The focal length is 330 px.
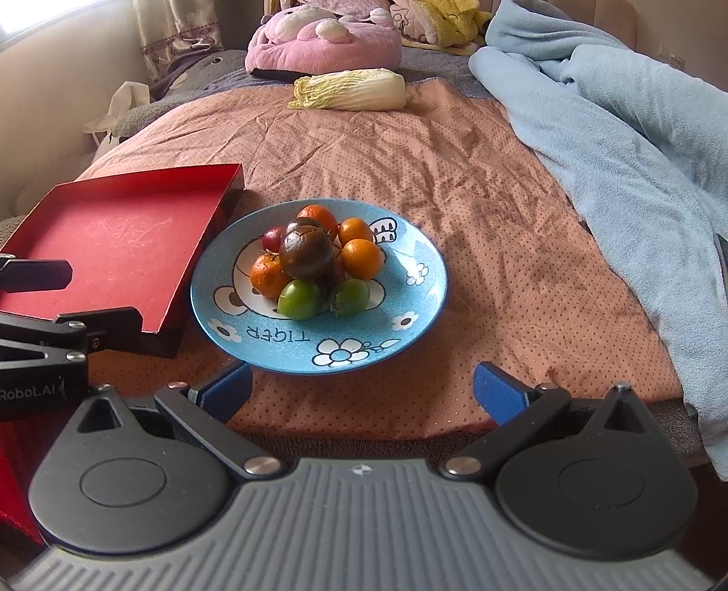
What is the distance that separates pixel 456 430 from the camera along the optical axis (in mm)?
200

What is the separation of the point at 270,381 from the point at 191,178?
28.3cm

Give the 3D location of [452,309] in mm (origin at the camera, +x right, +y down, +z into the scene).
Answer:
(71, 19, 267)

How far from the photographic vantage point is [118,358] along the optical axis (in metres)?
0.22

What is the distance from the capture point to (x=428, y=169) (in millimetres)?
412

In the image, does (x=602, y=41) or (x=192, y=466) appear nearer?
(x=192, y=466)

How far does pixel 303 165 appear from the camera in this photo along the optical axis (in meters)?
0.42

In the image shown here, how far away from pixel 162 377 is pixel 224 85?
2.622ft

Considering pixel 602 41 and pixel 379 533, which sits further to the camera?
pixel 602 41

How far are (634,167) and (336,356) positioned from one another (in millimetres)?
418

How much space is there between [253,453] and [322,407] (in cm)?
16.5

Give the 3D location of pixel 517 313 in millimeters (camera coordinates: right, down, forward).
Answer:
(133, 24, 274)

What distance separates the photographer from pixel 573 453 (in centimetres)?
5.4

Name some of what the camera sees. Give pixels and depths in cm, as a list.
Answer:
- pink plush toy (323, 41): 56.2 cm
- empty red tray (113, 241): 31.2 cm
- napa cabbage (350, 90): 50.5 cm
- blue blanket (637, 159): 30.6 cm
- blue plate (422, 254): 29.3 cm

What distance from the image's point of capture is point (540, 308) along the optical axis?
0.878ft

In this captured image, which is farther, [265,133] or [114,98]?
[114,98]

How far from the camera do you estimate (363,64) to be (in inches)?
22.94

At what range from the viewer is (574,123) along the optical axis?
36.6 cm
